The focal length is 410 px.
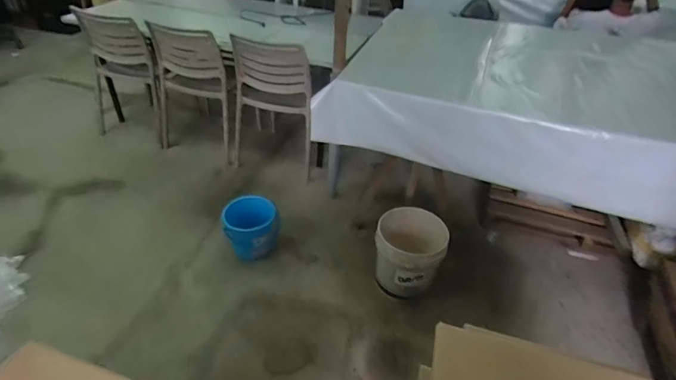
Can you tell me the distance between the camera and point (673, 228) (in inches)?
62.77

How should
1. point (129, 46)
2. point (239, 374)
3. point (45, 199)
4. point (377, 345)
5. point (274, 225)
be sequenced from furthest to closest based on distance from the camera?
point (129, 46) > point (45, 199) > point (274, 225) > point (377, 345) > point (239, 374)

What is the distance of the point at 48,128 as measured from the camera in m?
2.363

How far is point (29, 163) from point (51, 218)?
374 millimetres

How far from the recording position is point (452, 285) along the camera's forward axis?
181.2 cm

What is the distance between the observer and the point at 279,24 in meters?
2.513

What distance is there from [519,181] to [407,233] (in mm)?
562

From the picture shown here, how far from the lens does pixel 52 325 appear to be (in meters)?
1.601

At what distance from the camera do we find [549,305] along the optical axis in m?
1.855

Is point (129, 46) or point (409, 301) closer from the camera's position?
point (409, 301)

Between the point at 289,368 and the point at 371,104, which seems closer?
the point at 289,368

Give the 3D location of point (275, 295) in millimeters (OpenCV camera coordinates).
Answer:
(-265, 450, 1728)

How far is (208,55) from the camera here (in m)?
2.232

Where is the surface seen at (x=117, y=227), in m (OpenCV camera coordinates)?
(-1.151, 0.198, 2.121)

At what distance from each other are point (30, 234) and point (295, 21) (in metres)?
1.830

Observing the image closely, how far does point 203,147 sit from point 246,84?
564 millimetres

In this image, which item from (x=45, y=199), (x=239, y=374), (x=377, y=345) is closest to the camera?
(x=239, y=374)

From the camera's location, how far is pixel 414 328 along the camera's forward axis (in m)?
1.726

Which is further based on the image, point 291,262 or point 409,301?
point 291,262

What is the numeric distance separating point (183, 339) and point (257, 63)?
1.434 m

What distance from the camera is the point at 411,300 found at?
175.9 cm

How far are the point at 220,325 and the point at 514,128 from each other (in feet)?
4.601

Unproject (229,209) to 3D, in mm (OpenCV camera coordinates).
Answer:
(-494, 91, 1855)
